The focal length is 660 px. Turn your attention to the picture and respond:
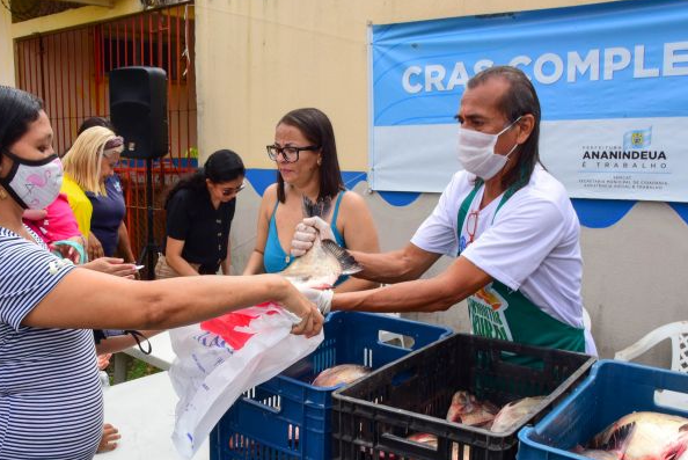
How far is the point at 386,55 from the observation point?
5.24m

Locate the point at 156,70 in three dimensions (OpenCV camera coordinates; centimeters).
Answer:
(-171, -146, 602)

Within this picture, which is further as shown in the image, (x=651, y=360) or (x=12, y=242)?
(x=651, y=360)

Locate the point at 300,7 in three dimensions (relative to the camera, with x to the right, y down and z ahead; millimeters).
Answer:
(-381, -1920, 5825)

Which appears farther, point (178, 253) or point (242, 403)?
point (178, 253)

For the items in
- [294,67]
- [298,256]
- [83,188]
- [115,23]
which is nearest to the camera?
[298,256]

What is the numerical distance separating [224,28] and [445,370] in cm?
535

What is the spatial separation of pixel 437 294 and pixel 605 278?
2.93 m

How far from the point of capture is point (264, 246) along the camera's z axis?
10.2 feet

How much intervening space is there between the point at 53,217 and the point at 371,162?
10.0 feet

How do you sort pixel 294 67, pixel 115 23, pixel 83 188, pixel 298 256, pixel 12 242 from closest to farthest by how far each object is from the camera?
pixel 12 242
pixel 298 256
pixel 83 188
pixel 294 67
pixel 115 23

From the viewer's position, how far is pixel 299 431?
1.55 meters

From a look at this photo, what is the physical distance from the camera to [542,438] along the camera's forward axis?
4.19ft

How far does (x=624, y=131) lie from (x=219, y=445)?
3.33 m

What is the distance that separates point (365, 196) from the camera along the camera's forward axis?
5.39 meters

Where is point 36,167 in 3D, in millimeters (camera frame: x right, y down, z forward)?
(-682, -139, 1438)

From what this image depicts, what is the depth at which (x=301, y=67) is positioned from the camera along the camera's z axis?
587cm

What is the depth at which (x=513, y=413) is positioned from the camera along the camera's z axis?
1.51 meters

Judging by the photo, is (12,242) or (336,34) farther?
(336,34)

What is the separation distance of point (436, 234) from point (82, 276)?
4.21ft

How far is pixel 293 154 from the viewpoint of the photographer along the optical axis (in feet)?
8.95

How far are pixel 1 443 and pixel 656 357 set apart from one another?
382cm

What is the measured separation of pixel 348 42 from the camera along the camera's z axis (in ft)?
18.1
